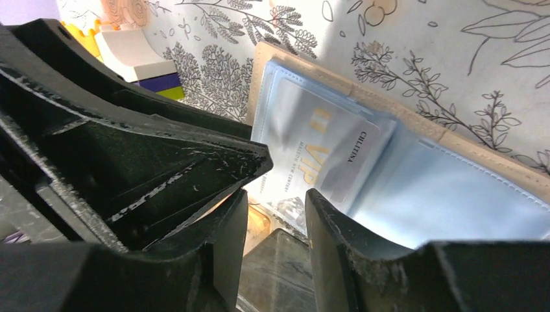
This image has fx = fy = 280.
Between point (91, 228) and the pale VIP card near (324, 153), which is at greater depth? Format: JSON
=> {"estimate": "pale VIP card near (324, 153)"}
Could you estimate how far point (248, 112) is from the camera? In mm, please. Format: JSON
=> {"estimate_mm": 182}
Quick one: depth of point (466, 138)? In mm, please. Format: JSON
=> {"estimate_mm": 110}
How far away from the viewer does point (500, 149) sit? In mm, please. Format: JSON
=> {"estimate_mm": 104}
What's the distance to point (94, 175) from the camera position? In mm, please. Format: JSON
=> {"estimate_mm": 118}
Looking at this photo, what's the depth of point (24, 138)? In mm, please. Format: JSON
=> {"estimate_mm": 92}
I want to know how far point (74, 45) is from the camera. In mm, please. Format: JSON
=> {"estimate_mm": 134}
